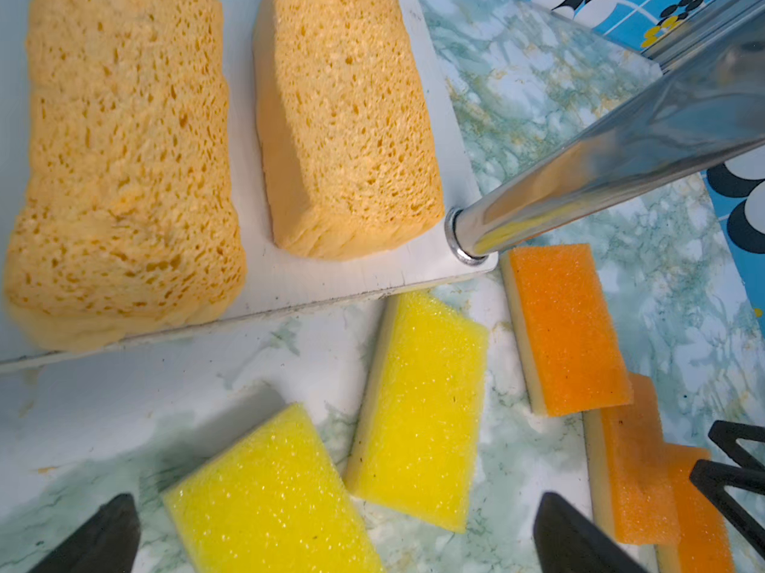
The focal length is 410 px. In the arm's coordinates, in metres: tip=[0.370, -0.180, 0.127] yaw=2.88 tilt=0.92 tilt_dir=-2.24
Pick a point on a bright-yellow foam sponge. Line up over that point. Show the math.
Bright-yellow foam sponge: pixel (279, 547)
Going straight down, the gripper lands at: (227, 483)
Offset right in the image ~ 0.024 m
Offset up in the image ~ -0.025 m
Image right, in the arm's axes = (cos(yaw), sin(yaw)) = (cos(2.88), sin(2.88)) = (-0.966, 0.259)
Image up, in the arm's axes = (-sin(yaw), cos(yaw)) = (-0.259, -0.966)
Move = offset right * image right + offset up * image up = 0.024 * (-0.966, 0.259) + (-0.025) * (-0.259, -0.966) = (-0.017, 0.030) m
New position = tip + move = (0.370, -0.180) + (-0.017, 0.030) = (0.353, -0.150) m
Distance to move = sqrt((-0.017)**2 + 0.030**2) = 0.034 m
Lined up to begin with (within 0.02 m)? 0.034 >= 0.02, so no
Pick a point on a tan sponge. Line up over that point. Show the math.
Tan sponge: pixel (125, 255)
Going straight down, the gripper lands at: (227, 483)
Offset right in the image ~ -0.051 m
Offset up in the image ~ 0.060 m
Image right, in the arm's axes = (cos(yaw), sin(yaw)) = (cos(2.88), sin(2.88)) = (-0.966, 0.259)
Image up, in the arm's axes = (-sin(yaw), cos(yaw)) = (-0.259, -0.966)
Move = offset right * image right + offset up * image up = -0.051 * (-0.966, 0.259) + 0.060 * (-0.259, -0.966) = (0.034, -0.071) m
New position = tip + move = (0.370, -0.180) + (0.034, -0.071) = (0.404, -0.251) m
Distance to move = sqrt(0.034**2 + (-0.071)**2) = 0.079 m
Lined up to begin with (within 0.02 m)? 0.079 >= 0.02, so no
